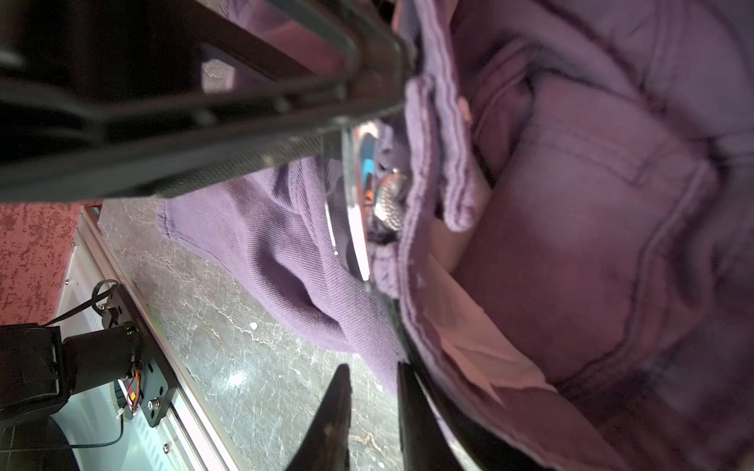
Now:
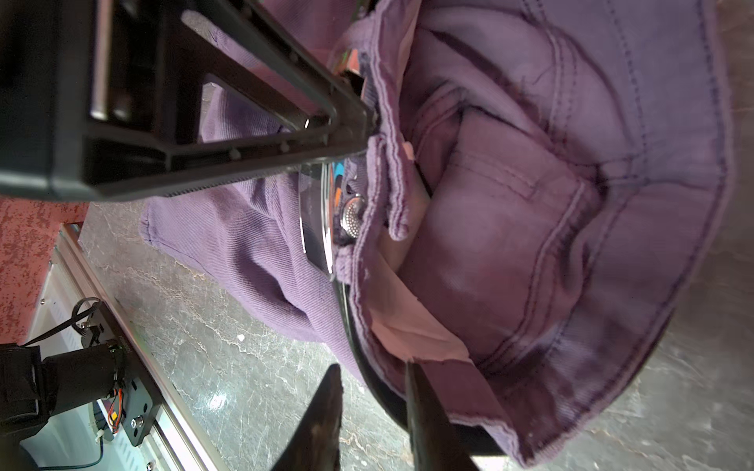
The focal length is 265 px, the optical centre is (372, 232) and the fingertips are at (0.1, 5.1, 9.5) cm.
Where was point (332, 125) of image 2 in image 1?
[350, 69]
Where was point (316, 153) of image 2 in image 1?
[330, 111]
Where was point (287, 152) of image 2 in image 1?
[287, 112]
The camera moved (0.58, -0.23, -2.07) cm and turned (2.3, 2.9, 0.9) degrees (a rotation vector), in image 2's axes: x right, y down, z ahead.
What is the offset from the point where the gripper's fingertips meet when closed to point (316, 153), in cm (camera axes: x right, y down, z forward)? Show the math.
In image 1: (330, 111)
Lens distortion: small
With the camera's turn undone = (330, 111) rotated by (-2.3, -2.9, -0.9) degrees = (315, 123)
Disparity in y = 123 - 153 = -30 px
Pixels from centre = 123 - 232 = -109 px
Depth = (focal length * move down - pixels from centre * move ahead) / disparity = (265 * (-0.23) - (-109) * (-2.07)) / (-30) = (-60.95 - 225.63) / (-30) = -286.58 / (-30) = 9.6 cm
Right of the camera: about -2.0 cm
Down from the camera: about -2.7 cm
Offset = (right, down, depth) - fingertips = (-2.0, -2.7, 9.6) - (0.1, 5.1, 9.5) = (-2.1, -7.8, 0.1) cm
Between the fingers? no
